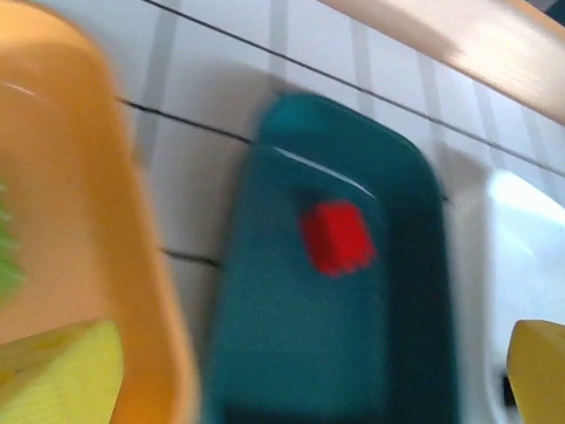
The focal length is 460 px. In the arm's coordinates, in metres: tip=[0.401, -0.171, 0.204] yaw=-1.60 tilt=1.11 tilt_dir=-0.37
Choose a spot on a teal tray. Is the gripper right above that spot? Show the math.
Teal tray: at (325, 364)
Where the gripper would land: (99, 405)
Error right in the image ≈ 0.138 m
Error up in the image ≈ 0.031 m
Image right, in the arm's axes = (cos(yaw), sin(yaw)) = (cos(-1.60), sin(-1.60)) = (-0.029, -1.000)
Image up, in the arm's axes = (-sin(yaw), cos(yaw)) = (1.000, -0.029)
Move = error right × image right + error up × image up = 0.138 × (-0.029, -1.000) + 0.031 × (1.000, -0.029) = (0.027, -0.139) m
Target = tip + move = (0.401, -0.171) + (0.027, -0.139) = (0.428, -0.310) m
Length of the move = √(0.027² + (-0.139)²) = 0.142 m
Lined up (within 0.02 m)? 0.142 ≥ 0.02, so no
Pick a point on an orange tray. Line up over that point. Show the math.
Orange tray: at (26, 107)
Where the gripper would land: (99, 405)
Error right in the image ≈ -0.077 m
Error up in the image ≈ 0.154 m
Image right, in the arm's axes = (cos(yaw), sin(yaw)) = (cos(-1.60), sin(-1.60)) = (-0.029, -1.000)
Image up, in the arm's axes = (-sin(yaw), cos(yaw)) = (1.000, -0.029)
Move = error right × image right + error up × image up = -0.077 × (-0.029, -1.000) + 0.154 × (1.000, -0.029) = (0.156, 0.073) m
Target = tip + move = (0.401, -0.171) + (0.156, 0.073) = (0.557, -0.098) m
Length of the move = √(0.156² + 0.073²) = 0.172 m
Already lined up (within 0.02 m)? 0.172 ≥ 0.02, so no
